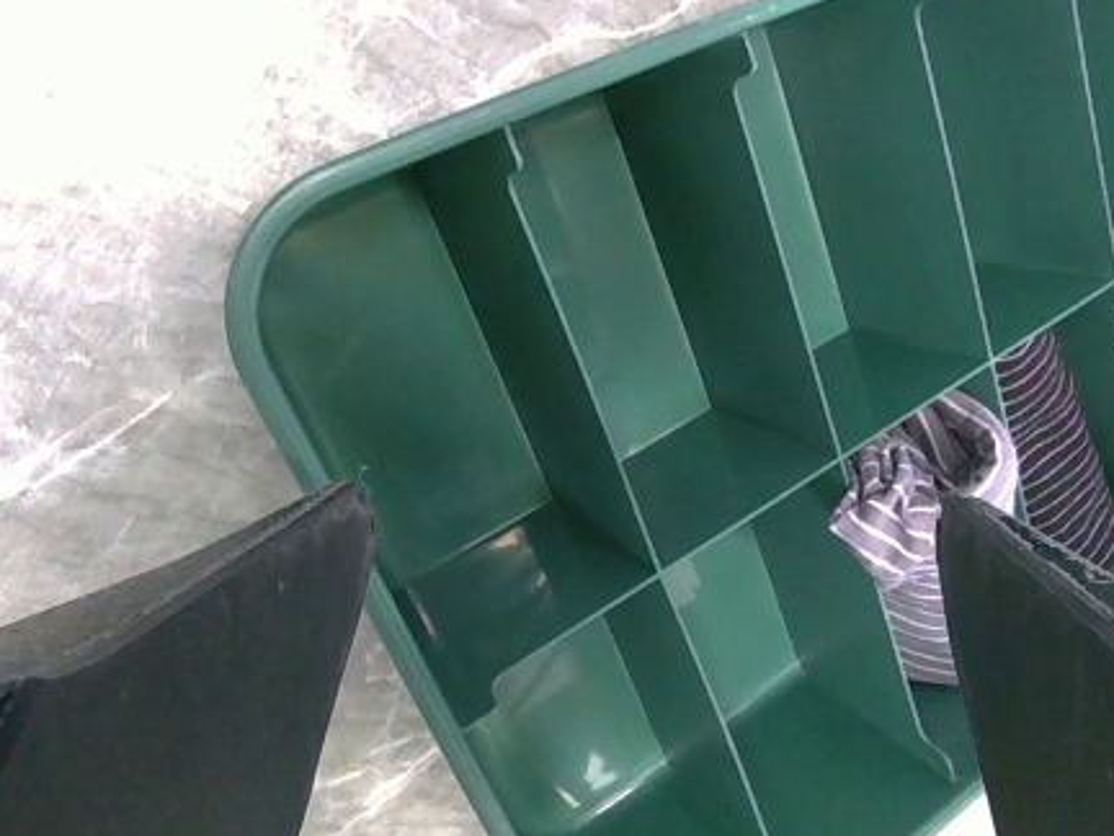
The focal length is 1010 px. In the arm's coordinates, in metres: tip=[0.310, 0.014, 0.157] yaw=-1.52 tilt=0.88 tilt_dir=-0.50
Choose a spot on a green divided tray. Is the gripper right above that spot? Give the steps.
Green divided tray: pixel (596, 321)
Spot straight below the gripper: (379, 379)
Gap right in the image: about 0.065 m
Gap up in the image: about 0.013 m
Image right, in the arm's axes = (cos(yaw), sin(yaw)) = (cos(-1.52), sin(-1.52)) = (0.051, -0.999)
Image up, in the arm's axes = (-sin(yaw), cos(yaw)) = (0.999, 0.051)
Move = gap right * image right + gap up * image up = 0.065 * (0.051, -0.999) + 0.013 * (0.999, 0.051) = (0.016, -0.064) m
New position = tip + move = (0.310, 0.014) + (0.016, -0.064) = (0.326, -0.050) m
Length of the move = sqrt(0.016^2 + (-0.064)^2) = 0.066 m
Lined up (within 0.02 m)? 0.066 >= 0.02, so no
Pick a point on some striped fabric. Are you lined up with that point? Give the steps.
Striped fabric: pixel (950, 450)
Spot straight below the gripper: (379, 379)
Gap right in the image: about 0.138 m
Gap up in the image: about -0.020 m
Image right, in the arm's axes = (cos(yaw), sin(yaw)) = (cos(-1.52), sin(-1.52)) = (0.051, -0.999)
Image up, in the arm's axes = (-sin(yaw), cos(yaw)) = (0.999, 0.051)
Move = gap right * image right + gap up * image up = 0.138 * (0.051, -0.999) + (-0.020) * (0.999, 0.051) = (-0.013, -0.139) m
New position = tip + move = (0.310, 0.014) + (-0.013, -0.139) = (0.297, -0.125) m
Length of the move = sqrt((-0.013)^2 + (-0.139)^2) = 0.140 m
Lined up (within 0.02 m)? 0.140 >= 0.02, so no
